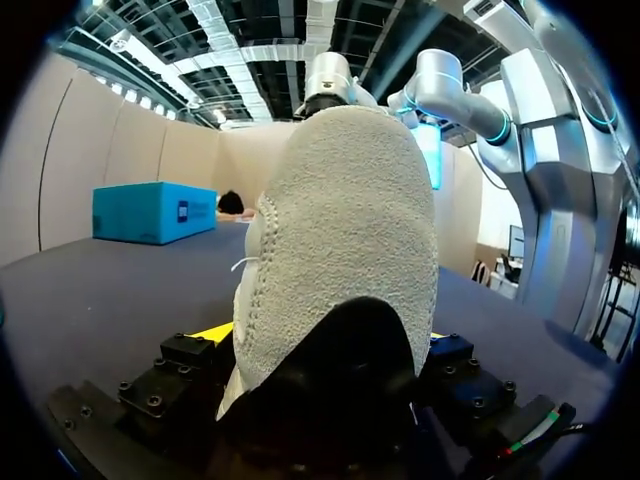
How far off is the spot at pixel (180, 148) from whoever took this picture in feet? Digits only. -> 6.5
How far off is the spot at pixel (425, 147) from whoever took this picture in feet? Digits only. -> 5.4
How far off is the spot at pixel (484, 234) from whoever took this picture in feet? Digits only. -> 7.4
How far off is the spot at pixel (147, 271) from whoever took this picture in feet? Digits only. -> 0.7
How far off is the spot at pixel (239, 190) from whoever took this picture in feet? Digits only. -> 7.8
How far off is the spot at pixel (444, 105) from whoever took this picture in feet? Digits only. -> 1.1
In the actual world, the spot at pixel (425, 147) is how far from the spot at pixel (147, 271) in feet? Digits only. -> 6.9
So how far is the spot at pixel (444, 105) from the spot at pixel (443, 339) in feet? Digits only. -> 1.7
